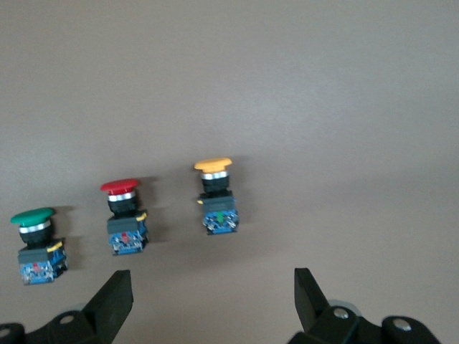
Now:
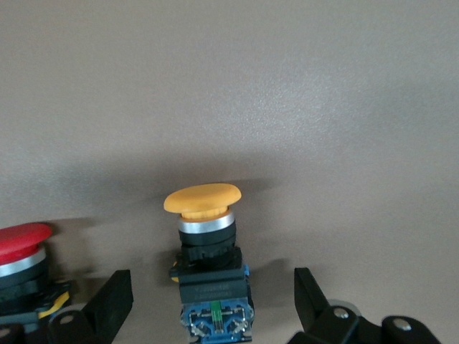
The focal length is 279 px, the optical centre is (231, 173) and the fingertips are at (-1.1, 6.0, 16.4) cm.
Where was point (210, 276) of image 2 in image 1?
[216, 200]
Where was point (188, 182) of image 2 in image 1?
[205, 156]
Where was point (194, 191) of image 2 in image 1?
[208, 160]
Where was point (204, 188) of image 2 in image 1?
[213, 159]
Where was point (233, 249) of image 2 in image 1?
[227, 189]
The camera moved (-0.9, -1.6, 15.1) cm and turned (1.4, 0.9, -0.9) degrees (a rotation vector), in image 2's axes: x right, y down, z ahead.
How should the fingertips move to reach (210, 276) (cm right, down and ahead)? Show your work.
Match in image 1: (216, 200)
Lens distortion: small
Corrected for the turn = (216, 200) rotated by (-1.4, -0.9, 0.9) degrees = (211, 207)
Disparity in y = 207 - 276 = -69 px
Pixels from centre = 207 - 173 = 34 px
Depth = (focal length * move down - pixels from centre * move ahead) / disparity = (279 * (-1.6) - 34 * 15.1) / (-69) = (-446.4 - 513.4) / (-69) = -959.8 / (-69) = 13.9 cm
Right of the camera = (x - centre x) * depth / focal length = (210 - 231) * 13.9 / 279 = -1.0 cm
Down from the camera = (y - centre y) * depth / focal length = (276 - 173) * 13.9 / 279 = 5.1 cm
Offset = (right, down, depth) - fingertips = (-1.0, 5.1, 13.9) - (-1.1, 6.0, 16.4) = (0.1, -0.9, -2.5) cm
Is that point where the fingertips would close? maybe
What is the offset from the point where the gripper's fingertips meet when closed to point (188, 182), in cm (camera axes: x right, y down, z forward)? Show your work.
Match in image 1: (205, 156)
Lens distortion: small, but the parallax is too slight for a reliable depth
Depth by eye ≈ 15.9 cm
Right of the camera = (x - centre x) * depth / focal length = (188 - 231) * 15.9 / 279 = -2.5 cm
Down from the camera = (y - centre y) * depth / focal length = (182 - 173) * 15.9 / 279 = 0.5 cm
Offset = (right, down, depth) - fingertips = (-2.5, 0.5, 15.9) - (-1.1, 6.0, 16.4) = (-1.4, -5.5, -0.5) cm
Is that point where the fingertips would close? no
